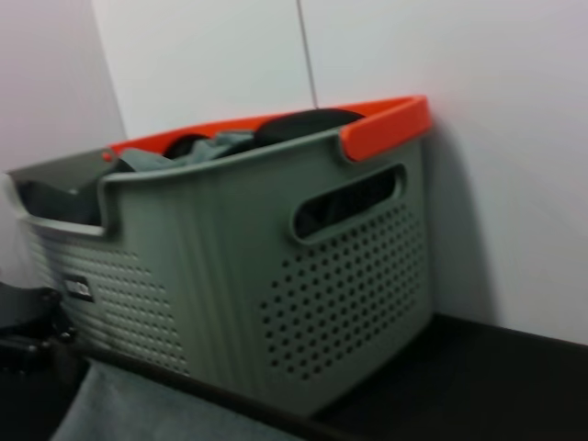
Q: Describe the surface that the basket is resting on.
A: The basket rests on a dark, flat surface.
Q: Camera-to-point at (48,242) range, in cm?
A: 42.2 cm
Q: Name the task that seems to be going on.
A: handling laundry or cloth items
Q: What depth does the camera see the point at (556,296) at, in cm?
A: 40.3 cm
Q: The spot @ (514,139) and the point at (556,296): distance, in cm?
A: 11.7 cm
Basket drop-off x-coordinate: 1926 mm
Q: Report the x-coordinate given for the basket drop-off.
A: The basket drop-off x-coordinate is 1926 mm.
Q: Give me the range from the camera to the point at (317,282). Answer in cm.
A: 35.5 cm
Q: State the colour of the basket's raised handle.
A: The handle is bright orange-red.
